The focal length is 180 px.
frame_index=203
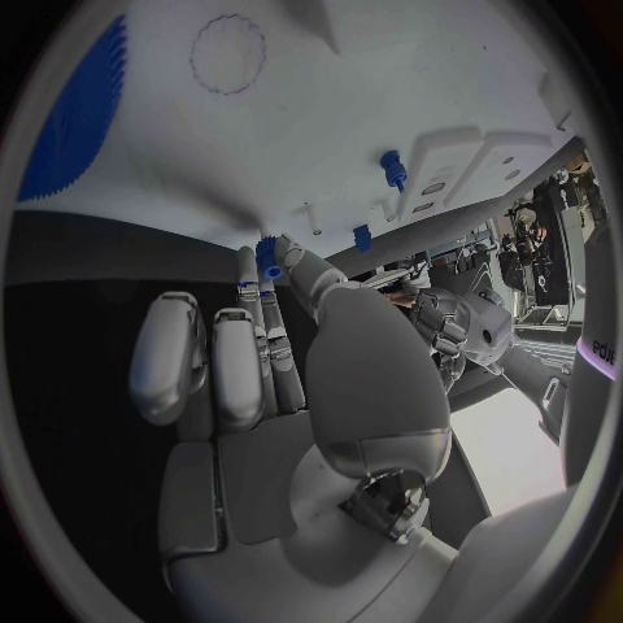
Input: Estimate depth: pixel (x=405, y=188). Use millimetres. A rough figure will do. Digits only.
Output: 125
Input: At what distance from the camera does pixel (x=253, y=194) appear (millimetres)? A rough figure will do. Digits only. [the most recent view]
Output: 93
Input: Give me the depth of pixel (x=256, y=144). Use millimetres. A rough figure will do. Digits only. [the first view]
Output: 63
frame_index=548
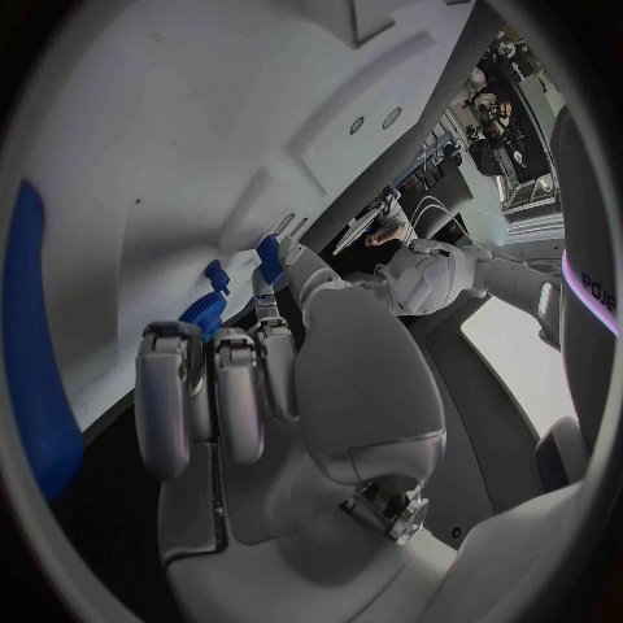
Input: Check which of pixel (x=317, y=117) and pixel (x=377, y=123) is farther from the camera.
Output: pixel (x=377, y=123)
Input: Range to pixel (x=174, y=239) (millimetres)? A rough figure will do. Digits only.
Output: 65
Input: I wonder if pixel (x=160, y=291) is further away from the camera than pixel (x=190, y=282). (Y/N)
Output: N
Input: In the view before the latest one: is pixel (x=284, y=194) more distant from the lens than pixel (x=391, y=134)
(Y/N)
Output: Y
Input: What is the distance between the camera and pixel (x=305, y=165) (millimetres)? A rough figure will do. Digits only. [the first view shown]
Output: 86
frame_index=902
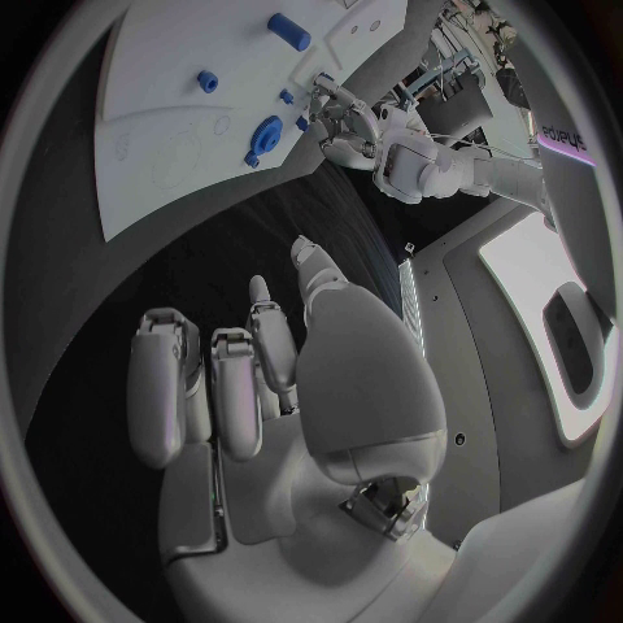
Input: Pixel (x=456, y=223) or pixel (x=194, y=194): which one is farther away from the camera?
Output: pixel (x=456, y=223)
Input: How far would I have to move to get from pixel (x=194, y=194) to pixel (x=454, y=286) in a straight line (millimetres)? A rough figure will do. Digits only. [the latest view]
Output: 2522
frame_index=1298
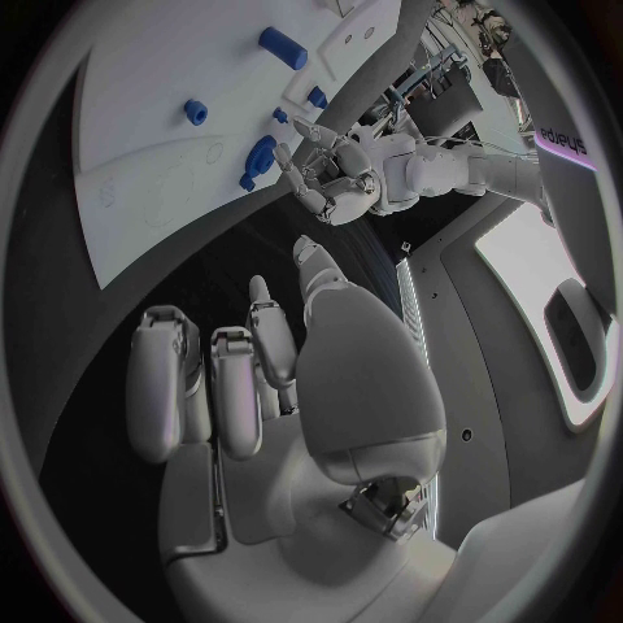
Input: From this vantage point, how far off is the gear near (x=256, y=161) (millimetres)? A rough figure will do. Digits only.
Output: 215
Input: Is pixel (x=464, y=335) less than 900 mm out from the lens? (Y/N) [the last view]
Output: N
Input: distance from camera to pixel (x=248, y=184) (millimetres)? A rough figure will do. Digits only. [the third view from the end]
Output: 80
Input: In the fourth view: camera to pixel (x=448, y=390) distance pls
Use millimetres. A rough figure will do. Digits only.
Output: 1207
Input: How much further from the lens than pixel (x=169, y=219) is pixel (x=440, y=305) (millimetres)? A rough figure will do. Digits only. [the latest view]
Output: 1575
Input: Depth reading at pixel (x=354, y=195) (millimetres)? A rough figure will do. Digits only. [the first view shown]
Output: 128
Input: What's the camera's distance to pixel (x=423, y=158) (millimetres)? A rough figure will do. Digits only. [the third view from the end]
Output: 908
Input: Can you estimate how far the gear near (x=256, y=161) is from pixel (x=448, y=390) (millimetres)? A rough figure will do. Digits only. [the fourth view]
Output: 1831
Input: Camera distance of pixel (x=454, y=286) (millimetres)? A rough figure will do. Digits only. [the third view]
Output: 1715
